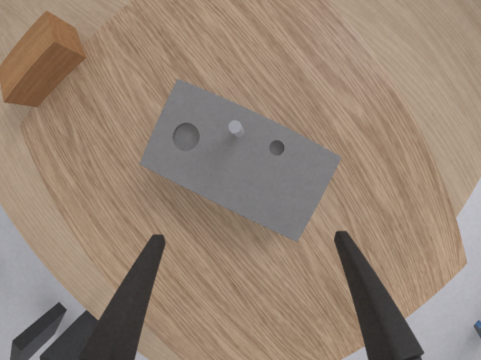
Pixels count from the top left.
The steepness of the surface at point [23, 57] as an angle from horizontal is 0°.
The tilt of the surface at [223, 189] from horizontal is 0°.
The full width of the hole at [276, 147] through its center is 1.1cm.
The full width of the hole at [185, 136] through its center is 2.2cm.
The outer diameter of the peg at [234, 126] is 0.8cm.
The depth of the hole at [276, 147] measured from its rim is 0.6cm.
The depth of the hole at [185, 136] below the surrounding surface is 0.6cm.
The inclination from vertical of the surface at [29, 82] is 0°.
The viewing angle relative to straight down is 7°.
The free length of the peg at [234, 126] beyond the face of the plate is 3.9cm.
